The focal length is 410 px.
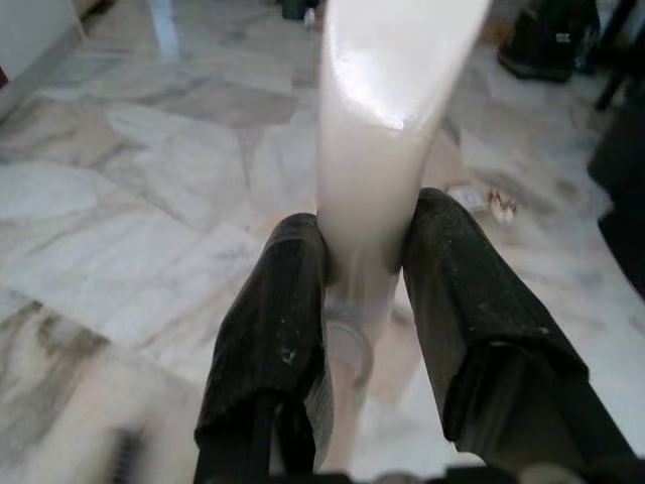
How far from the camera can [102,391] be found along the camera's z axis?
0.789 metres

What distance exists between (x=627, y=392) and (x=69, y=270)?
123.0 centimetres

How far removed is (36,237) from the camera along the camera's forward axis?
1.015m

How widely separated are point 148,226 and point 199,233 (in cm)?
13.4

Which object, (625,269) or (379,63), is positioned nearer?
(379,63)

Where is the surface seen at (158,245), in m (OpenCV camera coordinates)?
(-0.406, 0.019, 1.013)

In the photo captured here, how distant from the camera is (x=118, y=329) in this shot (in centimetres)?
86.9

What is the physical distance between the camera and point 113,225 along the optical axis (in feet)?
3.449

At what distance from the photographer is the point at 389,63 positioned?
2.65 inches

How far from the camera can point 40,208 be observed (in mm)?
1083

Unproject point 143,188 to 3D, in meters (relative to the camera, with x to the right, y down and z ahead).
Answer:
(-0.505, -0.140, 1.153)

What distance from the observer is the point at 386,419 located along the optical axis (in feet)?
2.527

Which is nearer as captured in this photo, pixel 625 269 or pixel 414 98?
pixel 414 98

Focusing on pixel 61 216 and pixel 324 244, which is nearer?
pixel 324 244

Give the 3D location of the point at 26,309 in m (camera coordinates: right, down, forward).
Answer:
(-0.644, 0.154, 0.890)

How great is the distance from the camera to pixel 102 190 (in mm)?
1143

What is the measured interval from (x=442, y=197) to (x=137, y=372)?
34.34 inches

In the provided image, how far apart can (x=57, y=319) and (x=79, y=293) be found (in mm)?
66

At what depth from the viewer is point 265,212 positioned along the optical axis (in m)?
1.107

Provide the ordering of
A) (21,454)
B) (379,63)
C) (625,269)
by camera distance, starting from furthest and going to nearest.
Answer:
(625,269)
(21,454)
(379,63)

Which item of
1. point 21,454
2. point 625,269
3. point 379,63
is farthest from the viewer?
point 625,269

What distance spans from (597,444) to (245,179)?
1.172 meters

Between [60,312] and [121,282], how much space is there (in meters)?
0.131
